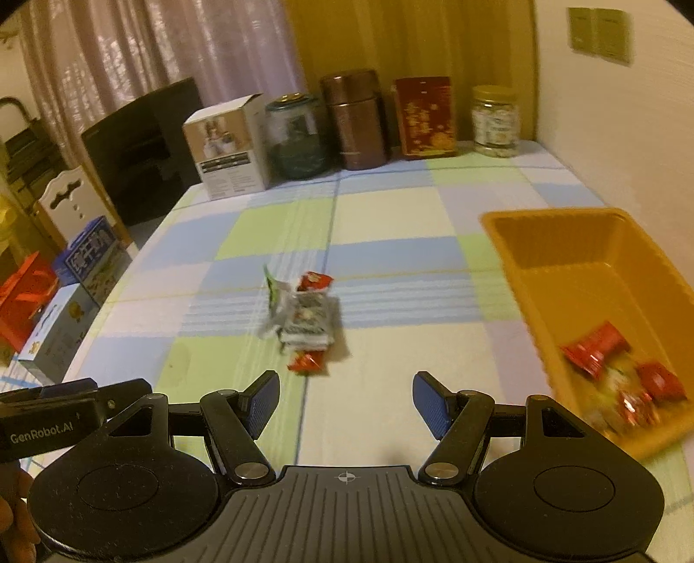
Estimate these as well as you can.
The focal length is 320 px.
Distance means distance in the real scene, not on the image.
From the point at <194, 342> to the point at <155, 257> it is 261 millimeters.
The estimated depth of the point at <155, 257> from the camera is 509 millimeters.
Between the point at <333, 189> and the point at <467, 320>, the distance is 361 millimeters.
The estimated distance from the point at <165, 150> to the point at <145, 197> is 187 millimeters.
In the comparison between the point at <194, 342> and the point at <467, 320>, the closer to the camera is the point at <467, 320>.
The camera sees the point at <145, 197> at a depth of 817 millimeters.
